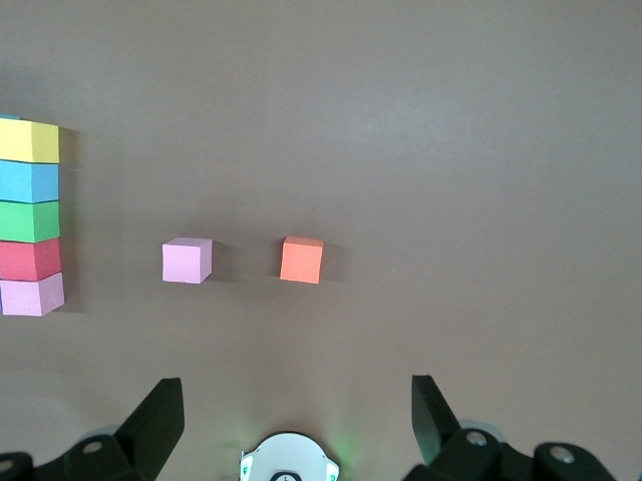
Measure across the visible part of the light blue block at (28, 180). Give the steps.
Actual size ≈ 6.0 cm
Edges: (28, 202), (29, 163)
Size in pixels = sqrt((29 - 28)^2 + (202 - 163)^2) = 39 px
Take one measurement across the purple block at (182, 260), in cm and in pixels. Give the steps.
Actual size ≈ 7.8 cm
Edges: (163, 260), (212, 260)
Size in pixels = 212 - 163 = 49 px
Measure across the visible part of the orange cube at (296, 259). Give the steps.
Actual size ≈ 6.0 cm
Edges: (282, 258), (320, 261)
Size in pixels = sqrt((320 - 282)^2 + (261 - 258)^2) = 38 px
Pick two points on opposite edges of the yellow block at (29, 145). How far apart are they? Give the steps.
Actual size ≈ 5.9 cm
Edges: (29, 121), (29, 161)
Size in pixels = 161 - 121 = 40 px
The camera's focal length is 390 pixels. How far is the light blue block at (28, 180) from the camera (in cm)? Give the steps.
Distance = focal length * actual size / size in pixels = 390 * 6.0 / 39 = 60.0 cm
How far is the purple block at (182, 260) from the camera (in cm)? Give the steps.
Distance = focal length * actual size / size in pixels = 390 * 7.8 / 49 = 62.1 cm
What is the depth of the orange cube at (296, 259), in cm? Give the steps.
Distance = focal length * actual size / size in pixels = 390 * 6.0 / 38 = 61.6 cm
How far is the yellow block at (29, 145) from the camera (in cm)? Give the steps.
Distance = focal length * actual size / size in pixels = 390 * 5.9 / 40 = 57.5 cm
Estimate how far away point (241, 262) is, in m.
0.672
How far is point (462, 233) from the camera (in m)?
0.658
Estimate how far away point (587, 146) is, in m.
0.626
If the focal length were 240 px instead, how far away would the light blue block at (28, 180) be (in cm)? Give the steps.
Distance = focal length * actual size / size in pixels = 240 * 6.0 / 39 = 36.9 cm
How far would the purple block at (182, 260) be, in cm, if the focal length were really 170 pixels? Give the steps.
Distance = focal length * actual size / size in pixels = 170 * 7.8 / 49 = 27.1 cm
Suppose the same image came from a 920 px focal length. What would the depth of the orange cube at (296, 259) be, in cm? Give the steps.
Distance = focal length * actual size / size in pixels = 920 * 6.0 / 38 = 145.3 cm
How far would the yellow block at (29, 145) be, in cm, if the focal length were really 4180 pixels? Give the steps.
Distance = focal length * actual size / size in pixels = 4180 * 5.9 / 40 = 616.5 cm
